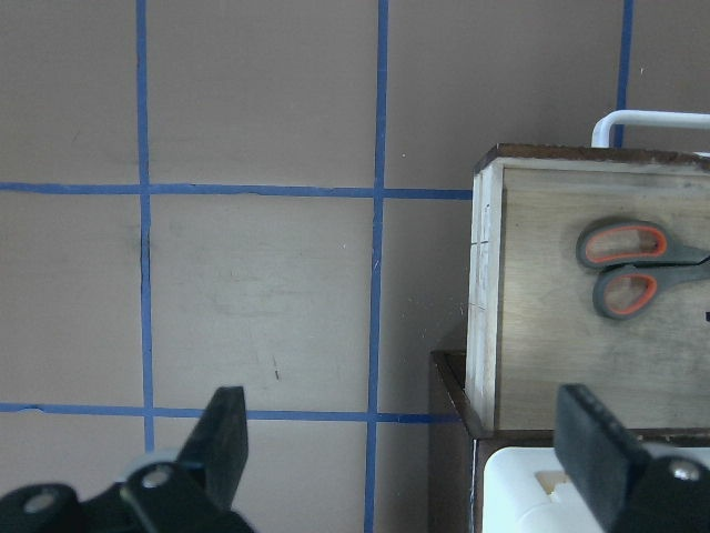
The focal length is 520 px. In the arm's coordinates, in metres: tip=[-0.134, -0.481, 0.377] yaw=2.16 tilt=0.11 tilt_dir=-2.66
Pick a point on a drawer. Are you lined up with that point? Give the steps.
Drawer: at (533, 332)
Going straight down, the gripper lands at: (379, 268)
Gap right in the picture: about 0.120 m
Gap up in the picture: about -0.040 m
Picture right, in the arm's axes = (cos(yaw), sin(yaw)) = (cos(2.16), sin(2.16)) = (-0.556, 0.831)
Picture up, in the arm's axes = (-sin(yaw), cos(yaw)) = (-0.831, -0.556)
Move = gap right * picture right + gap up * picture up = 0.120 * (-0.556, 0.831) + (-0.040) * (-0.831, -0.556) = (-0.033, 0.122) m
New position = tip + move = (-0.134, -0.481) + (-0.033, 0.122) = (-0.167, -0.359) m
Length of the move = sqrt((-0.033)^2 + 0.122^2) = 0.126 m
Lined up (within 0.02 m)? 0.126 >= 0.02, so no
